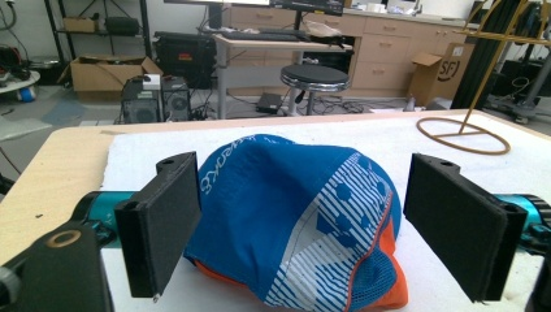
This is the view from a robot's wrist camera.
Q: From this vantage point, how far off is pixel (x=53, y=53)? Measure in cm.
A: Approx. 248.0 cm.
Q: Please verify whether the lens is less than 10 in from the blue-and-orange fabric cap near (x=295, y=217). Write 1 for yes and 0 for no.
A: 1
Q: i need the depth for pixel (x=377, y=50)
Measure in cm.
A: Approx. 287.1 cm.
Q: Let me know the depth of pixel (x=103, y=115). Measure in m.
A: Approx. 1.991 m.
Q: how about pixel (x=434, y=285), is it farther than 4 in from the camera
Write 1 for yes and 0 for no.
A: 1
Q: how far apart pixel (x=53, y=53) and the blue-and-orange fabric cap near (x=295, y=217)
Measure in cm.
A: Approx. 317.9 cm.
